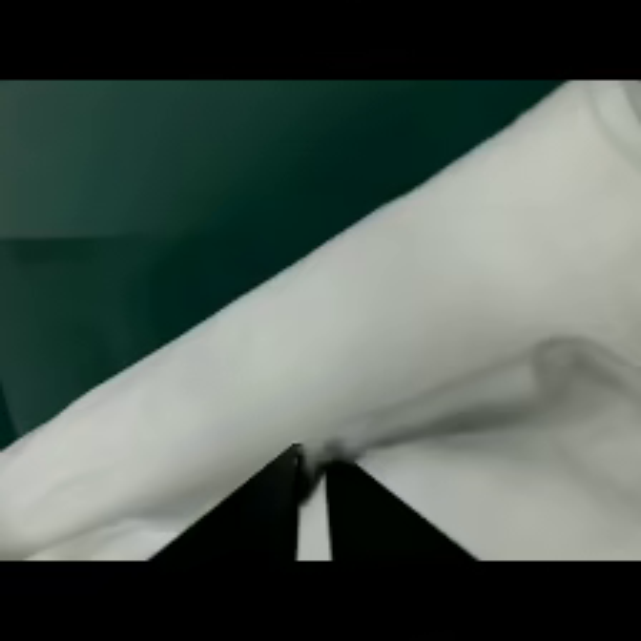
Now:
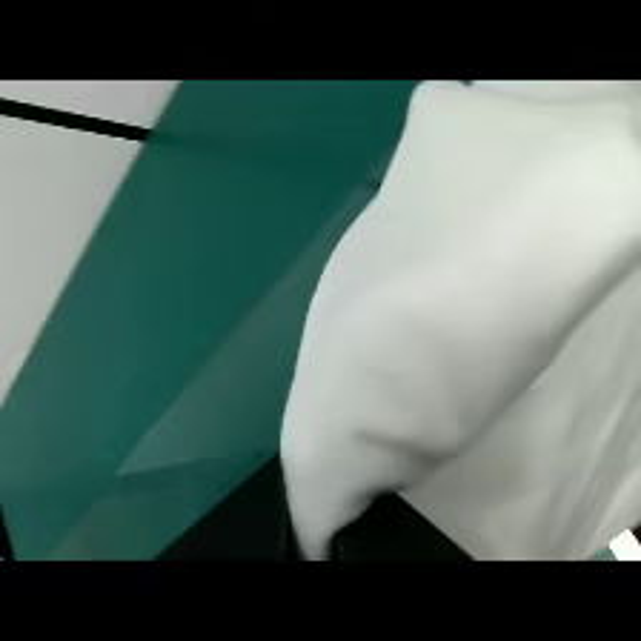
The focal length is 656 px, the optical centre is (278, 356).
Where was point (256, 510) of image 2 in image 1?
on the gripper
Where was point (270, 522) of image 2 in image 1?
on the gripper
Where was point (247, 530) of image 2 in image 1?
on the gripper
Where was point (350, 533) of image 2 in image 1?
on the gripper
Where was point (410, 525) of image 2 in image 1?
on the gripper
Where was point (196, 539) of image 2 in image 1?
on the gripper
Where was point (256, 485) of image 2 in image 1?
on the gripper
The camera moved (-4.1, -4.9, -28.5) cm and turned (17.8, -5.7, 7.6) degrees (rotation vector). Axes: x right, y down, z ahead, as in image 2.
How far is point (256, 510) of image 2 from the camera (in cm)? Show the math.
Match in image 1: it moves with the camera, so can't triangulate
Estimated depth ≈ 12.5 cm
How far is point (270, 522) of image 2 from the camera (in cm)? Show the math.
Match in image 1: it moves with the camera, so can't triangulate
Estimated depth ≈ 12.2 cm
